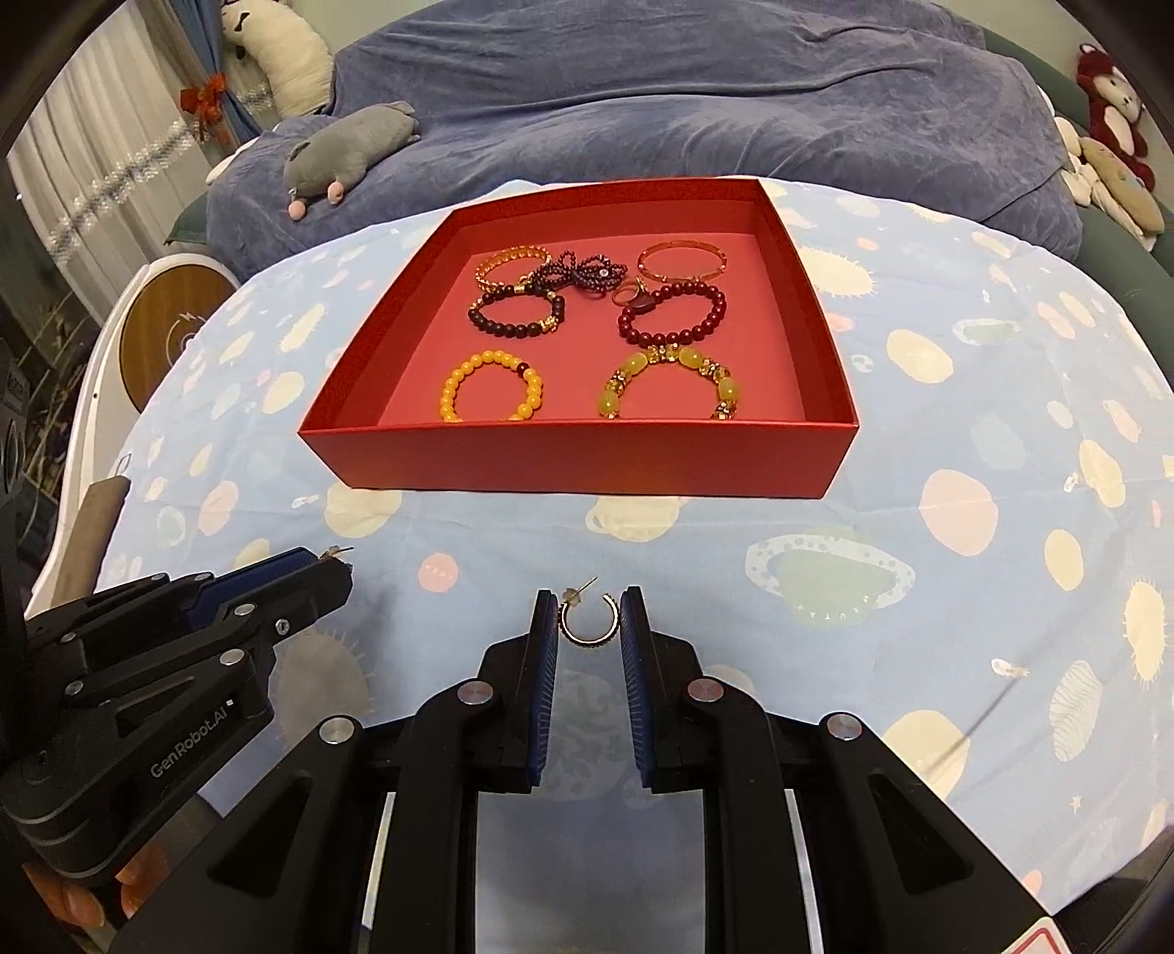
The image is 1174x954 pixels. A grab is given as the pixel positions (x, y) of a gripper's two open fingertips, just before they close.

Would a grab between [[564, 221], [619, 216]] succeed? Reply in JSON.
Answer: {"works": false, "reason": "too_narrow"}

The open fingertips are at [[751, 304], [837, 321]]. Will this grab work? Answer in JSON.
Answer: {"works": true}

